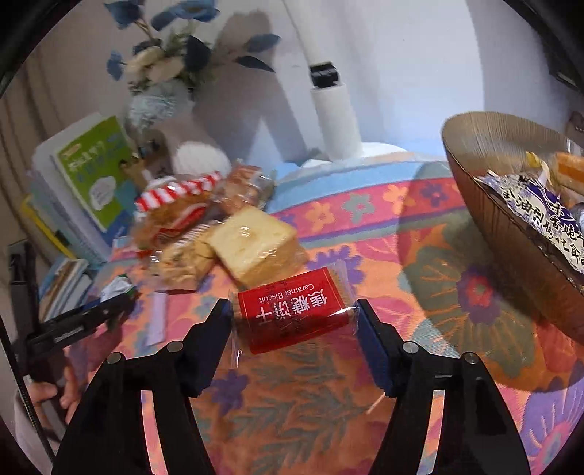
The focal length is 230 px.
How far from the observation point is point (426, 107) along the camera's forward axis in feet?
0.766

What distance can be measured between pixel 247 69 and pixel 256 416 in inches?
15.27

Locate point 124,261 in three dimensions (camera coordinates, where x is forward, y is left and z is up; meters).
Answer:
(0.289, 0.263, -0.026)

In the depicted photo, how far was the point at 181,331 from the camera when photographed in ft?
0.524

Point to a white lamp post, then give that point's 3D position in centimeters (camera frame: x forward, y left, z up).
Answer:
(336, 117), at (22.3, -5.4, 14.5)

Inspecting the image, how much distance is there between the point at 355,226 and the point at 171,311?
0.583 feet

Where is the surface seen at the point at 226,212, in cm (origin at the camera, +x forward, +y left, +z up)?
(21.0, 6.0, 3.2)

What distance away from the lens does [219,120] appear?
1.052 feet

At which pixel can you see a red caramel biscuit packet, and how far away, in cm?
(292, 311), 10.0 cm

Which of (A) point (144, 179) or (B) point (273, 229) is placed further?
(A) point (144, 179)

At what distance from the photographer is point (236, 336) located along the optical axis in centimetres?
9.9

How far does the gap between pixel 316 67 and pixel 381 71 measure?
105mm

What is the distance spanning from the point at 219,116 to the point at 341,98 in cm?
21.1

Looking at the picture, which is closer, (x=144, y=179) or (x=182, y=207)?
(x=182, y=207)

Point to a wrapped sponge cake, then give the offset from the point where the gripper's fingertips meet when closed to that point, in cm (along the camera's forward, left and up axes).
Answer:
(255,249), offset (2.1, 2.4, 3.4)

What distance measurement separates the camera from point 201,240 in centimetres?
18.2

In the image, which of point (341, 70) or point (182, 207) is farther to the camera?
point (341, 70)

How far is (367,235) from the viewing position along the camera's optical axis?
0.165 m

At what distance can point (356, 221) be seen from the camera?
176 millimetres

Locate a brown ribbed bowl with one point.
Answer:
(485,205)

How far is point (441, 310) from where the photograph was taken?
0.105 m
